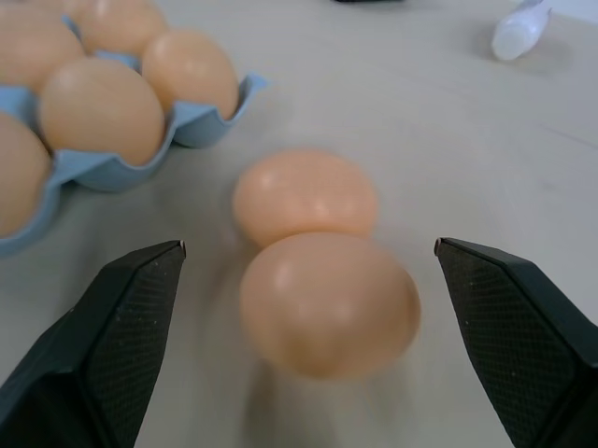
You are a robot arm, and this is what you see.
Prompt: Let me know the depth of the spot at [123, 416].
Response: about 6.5 centimetres

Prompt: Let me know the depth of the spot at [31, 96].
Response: about 13.2 centimetres

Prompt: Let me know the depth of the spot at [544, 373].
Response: about 6.1 centimetres

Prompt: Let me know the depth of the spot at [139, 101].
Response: about 13.2 centimetres

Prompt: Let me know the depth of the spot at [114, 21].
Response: about 16.0 centimetres

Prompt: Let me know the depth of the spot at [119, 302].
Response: about 6.4 centimetres

